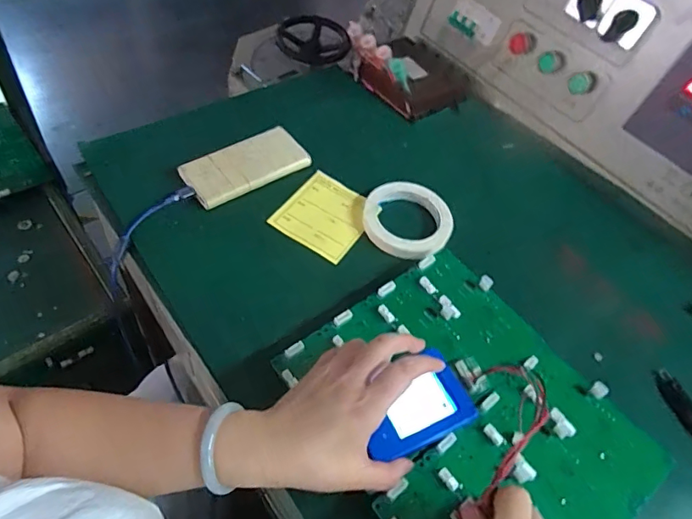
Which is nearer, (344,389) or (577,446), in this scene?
(344,389)

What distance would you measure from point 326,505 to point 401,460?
71mm

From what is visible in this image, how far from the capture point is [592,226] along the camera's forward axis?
650 mm

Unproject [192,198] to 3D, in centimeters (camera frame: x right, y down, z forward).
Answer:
(-18.0, -7.1, 57.0)

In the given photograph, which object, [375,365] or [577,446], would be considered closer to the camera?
[375,365]

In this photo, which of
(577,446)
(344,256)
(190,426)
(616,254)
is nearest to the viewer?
(190,426)

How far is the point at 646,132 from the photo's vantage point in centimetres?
62.8

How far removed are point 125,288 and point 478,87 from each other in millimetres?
611

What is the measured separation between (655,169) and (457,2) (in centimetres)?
37.1

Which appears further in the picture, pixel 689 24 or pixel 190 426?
pixel 689 24

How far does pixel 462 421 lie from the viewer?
42.1 cm

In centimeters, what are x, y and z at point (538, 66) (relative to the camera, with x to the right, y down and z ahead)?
(25.7, -26.0, 68.9)

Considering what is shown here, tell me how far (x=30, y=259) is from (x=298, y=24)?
0.753 meters

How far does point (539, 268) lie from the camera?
24.22 inches

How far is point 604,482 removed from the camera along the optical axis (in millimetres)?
432

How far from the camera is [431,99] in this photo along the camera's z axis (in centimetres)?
73.8

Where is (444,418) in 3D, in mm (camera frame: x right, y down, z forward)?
(80, 130, 418)

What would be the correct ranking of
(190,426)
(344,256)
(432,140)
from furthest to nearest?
(432,140) → (344,256) → (190,426)

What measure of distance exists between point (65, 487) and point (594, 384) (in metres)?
0.433

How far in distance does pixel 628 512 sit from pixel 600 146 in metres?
0.441

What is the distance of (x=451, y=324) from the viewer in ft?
1.632

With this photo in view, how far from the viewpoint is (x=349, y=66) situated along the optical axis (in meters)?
0.773

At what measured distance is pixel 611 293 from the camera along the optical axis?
0.598 m
